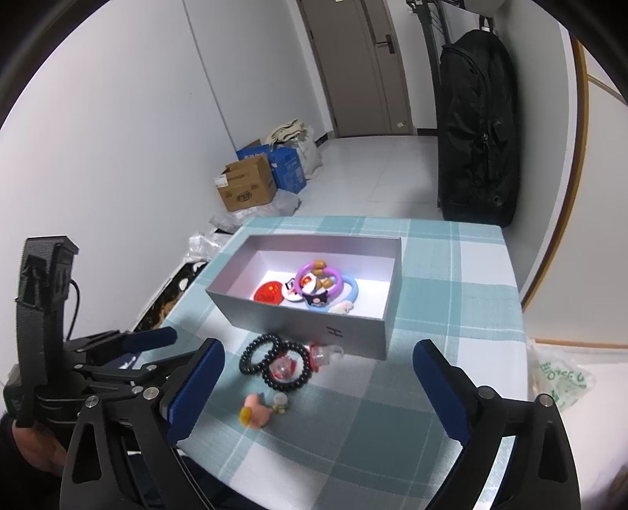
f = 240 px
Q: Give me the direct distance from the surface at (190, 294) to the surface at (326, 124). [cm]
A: 249.6 cm
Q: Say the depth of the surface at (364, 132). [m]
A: 2.197 m
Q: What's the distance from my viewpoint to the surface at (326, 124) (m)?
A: 2.223 m
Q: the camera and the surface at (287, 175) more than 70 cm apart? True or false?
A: True
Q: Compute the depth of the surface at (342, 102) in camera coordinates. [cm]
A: 201.6 cm
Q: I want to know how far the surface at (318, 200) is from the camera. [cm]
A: 134.3 cm
